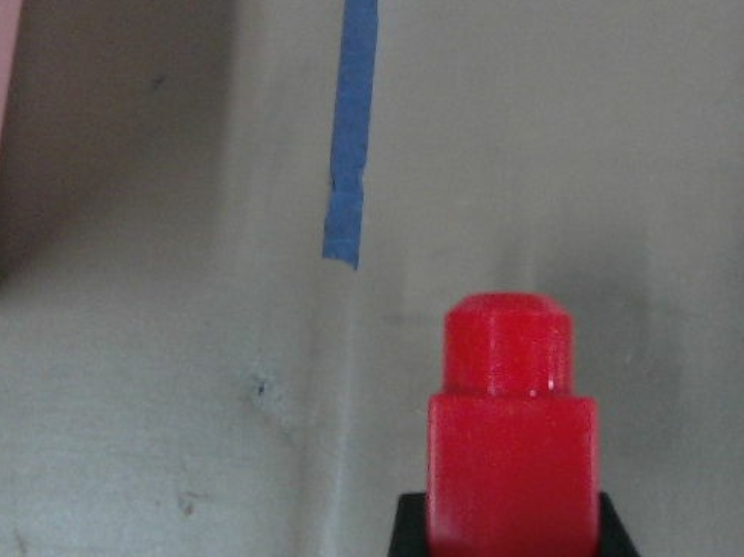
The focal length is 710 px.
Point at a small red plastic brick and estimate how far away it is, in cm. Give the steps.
Position in the image: (511, 431)
Endpoints: (430, 450), (596, 450)
Apparent size = 596 - 430 = 166 px
Actual size ~ 3.1 cm
Depth = focal length * actual size / apparent size = 710 * 3.1 / 166 = 13.3 cm
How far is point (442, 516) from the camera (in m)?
0.13
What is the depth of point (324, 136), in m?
0.20
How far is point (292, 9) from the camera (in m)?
0.21
